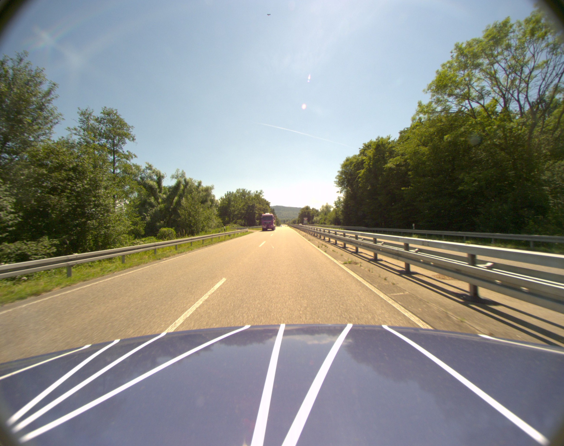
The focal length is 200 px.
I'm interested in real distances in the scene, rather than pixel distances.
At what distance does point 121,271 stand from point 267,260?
5.52 meters

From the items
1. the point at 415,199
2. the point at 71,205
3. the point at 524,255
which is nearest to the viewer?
the point at 71,205

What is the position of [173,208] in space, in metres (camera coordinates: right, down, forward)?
(-26.35, -4.00, 47.52)

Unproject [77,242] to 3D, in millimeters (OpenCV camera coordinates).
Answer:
(-9881, 820, 9512)

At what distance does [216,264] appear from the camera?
8499mm

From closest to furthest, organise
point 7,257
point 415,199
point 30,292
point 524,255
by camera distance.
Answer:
1. point 30,292
2. point 7,257
3. point 524,255
4. point 415,199

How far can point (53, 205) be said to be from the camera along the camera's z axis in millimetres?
8475

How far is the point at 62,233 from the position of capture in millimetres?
8536

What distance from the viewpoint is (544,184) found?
56.5 ft

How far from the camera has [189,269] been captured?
25.2 ft

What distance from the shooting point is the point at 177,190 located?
46762 millimetres

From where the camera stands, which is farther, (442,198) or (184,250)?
(442,198)

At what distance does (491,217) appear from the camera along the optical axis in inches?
608

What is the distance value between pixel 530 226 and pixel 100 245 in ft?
91.7

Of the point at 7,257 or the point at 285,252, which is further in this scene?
the point at 285,252

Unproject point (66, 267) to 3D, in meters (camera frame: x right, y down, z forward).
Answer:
(-6.50, 1.28, 5.94)

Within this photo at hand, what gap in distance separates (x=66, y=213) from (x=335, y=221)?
6671 centimetres

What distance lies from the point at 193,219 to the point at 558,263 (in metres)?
30.7

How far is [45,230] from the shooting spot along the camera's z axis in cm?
820

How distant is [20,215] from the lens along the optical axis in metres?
7.74

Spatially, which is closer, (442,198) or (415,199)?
(442,198)

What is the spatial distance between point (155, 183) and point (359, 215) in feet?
146

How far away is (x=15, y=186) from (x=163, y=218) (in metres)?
45.7
